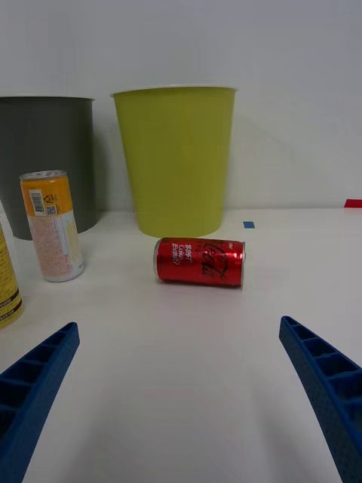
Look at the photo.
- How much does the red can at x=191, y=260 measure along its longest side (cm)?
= 10.4
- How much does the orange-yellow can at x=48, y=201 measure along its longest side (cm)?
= 13.7
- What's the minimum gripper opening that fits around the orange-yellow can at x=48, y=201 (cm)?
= 5.2
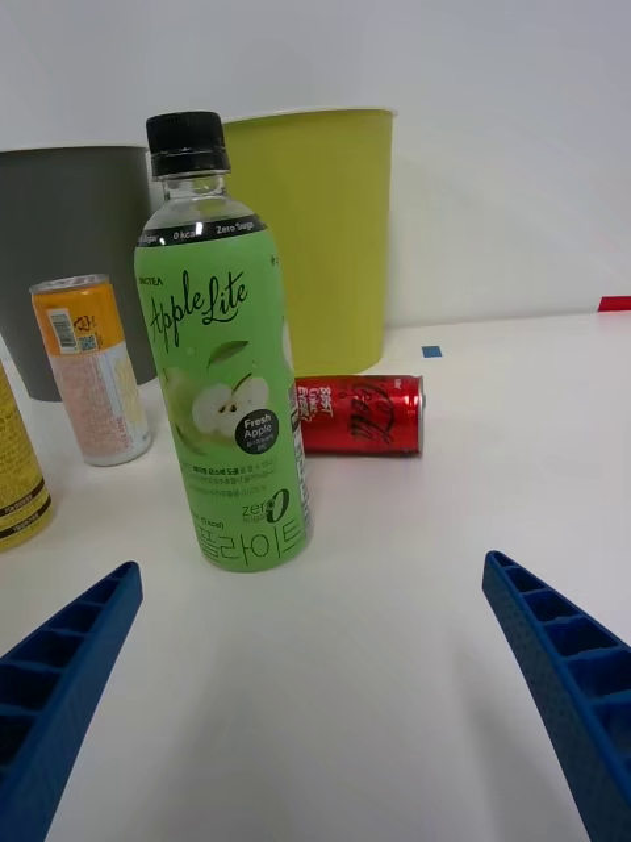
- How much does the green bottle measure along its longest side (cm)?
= 20.6
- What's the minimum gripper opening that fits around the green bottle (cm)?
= 5.9
